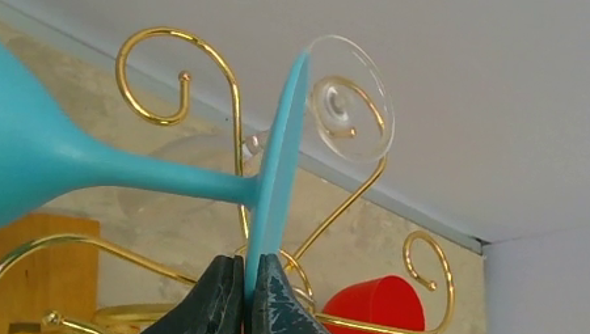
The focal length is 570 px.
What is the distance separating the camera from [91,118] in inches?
22.23

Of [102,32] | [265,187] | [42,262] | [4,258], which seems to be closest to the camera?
[265,187]

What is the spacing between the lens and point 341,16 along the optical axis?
1.708 feet

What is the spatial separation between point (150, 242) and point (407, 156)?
0.370 m

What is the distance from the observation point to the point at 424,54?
1.835 ft

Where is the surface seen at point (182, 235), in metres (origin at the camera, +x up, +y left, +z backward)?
(-0.073, 0.121, -0.602)

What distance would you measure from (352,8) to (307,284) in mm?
342

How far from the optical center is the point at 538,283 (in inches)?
38.51

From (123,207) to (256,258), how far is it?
463 millimetres

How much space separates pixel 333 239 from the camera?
76.3cm

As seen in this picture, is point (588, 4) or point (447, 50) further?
point (447, 50)

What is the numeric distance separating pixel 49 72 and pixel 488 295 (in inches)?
32.49

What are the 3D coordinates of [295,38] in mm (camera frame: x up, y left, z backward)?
(126, 0, -556)

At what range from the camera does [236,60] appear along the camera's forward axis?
60.0 cm

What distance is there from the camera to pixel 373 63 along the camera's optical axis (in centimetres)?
58.0

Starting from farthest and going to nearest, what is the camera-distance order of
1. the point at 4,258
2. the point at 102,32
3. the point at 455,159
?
the point at 455,159 → the point at 102,32 → the point at 4,258

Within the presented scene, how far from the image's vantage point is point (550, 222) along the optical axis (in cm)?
93.8

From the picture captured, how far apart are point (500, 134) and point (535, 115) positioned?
57mm

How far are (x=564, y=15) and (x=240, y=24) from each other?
11.44 inches

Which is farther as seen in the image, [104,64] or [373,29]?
[104,64]

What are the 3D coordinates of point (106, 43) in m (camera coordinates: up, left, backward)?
(0.130, 0.199, -0.590)

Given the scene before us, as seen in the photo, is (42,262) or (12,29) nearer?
(42,262)

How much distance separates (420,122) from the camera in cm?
68.2
